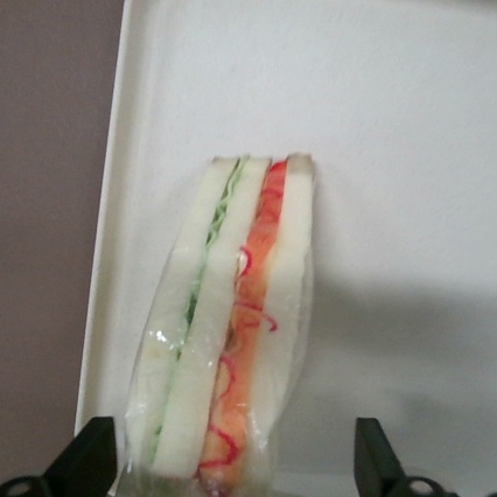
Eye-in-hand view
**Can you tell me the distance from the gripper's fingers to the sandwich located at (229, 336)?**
About 4.1 cm straight-line.

